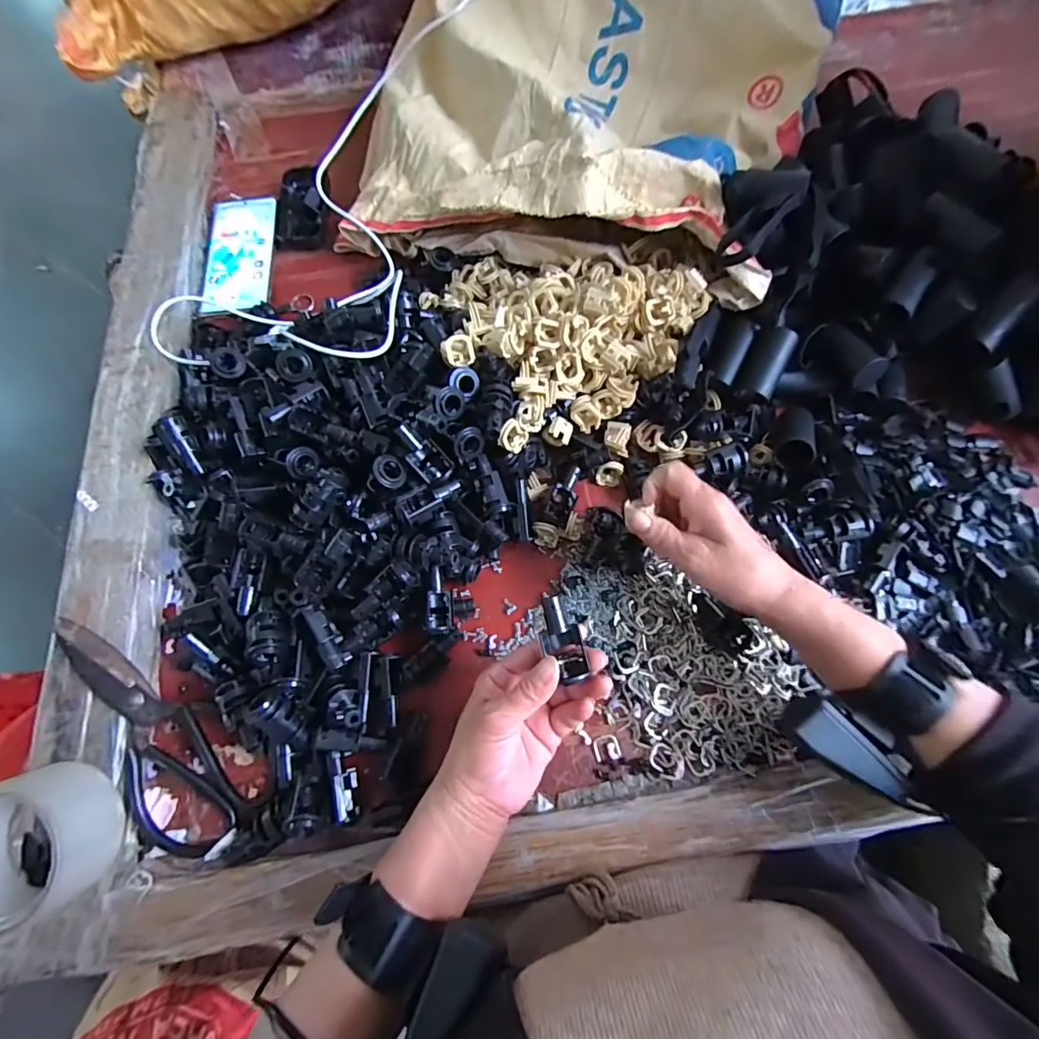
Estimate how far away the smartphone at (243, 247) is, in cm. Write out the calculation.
Edges: (243, 199), (234, 309)
Real size across the view ≈ 12.3 cm
Size in pixels = √((243 - 234)² + (309 - 199)²) = 110 px
Focal length ≈ 490 px
Distance = focal length · real size / size in pixels = 490 · 12.3 / 110 = 54.8 cm
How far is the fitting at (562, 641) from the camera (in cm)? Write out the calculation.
Edges: (556, 595), (569, 686)
Real size across the view ≈ 5.6 cm
Size in pixels = √((569 - 556)² + (686 - 595)²) = 92 px
Distance = focal length · real size / size in pixels = 490 · 5.6 / 92 = 29.8 cm
